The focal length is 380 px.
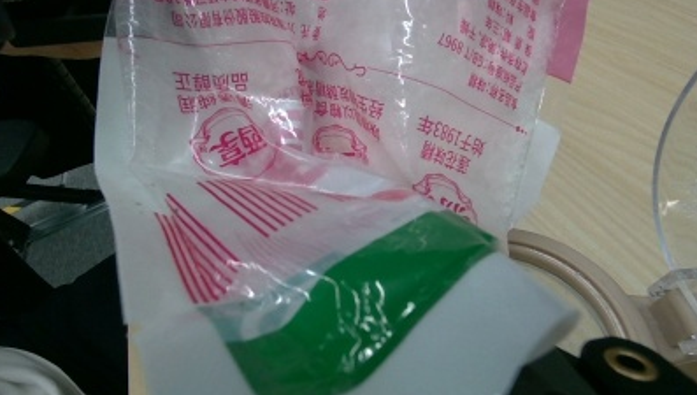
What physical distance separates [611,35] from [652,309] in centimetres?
30.3

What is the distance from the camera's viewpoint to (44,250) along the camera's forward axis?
1294 millimetres

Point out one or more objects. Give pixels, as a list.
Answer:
- green strip (357,308)

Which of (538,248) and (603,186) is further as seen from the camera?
(603,186)

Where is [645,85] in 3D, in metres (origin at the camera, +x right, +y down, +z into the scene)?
(0.219, -0.083, 0.279)

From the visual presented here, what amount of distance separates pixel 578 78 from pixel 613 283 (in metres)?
0.244

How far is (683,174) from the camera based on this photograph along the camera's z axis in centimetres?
9.8

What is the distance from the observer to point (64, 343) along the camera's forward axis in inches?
13.95

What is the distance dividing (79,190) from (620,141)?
157.7cm

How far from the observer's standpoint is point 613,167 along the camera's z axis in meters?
0.244

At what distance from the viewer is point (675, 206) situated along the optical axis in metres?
0.100

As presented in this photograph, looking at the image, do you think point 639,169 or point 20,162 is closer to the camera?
point 639,169

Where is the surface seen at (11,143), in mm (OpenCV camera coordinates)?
(-286, -46, 323)

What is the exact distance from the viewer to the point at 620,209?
0.738 ft

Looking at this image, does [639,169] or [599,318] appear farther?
[639,169]

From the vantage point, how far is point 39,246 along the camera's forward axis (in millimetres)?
1309

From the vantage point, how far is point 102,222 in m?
1.306

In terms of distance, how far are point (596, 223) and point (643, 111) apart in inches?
4.13
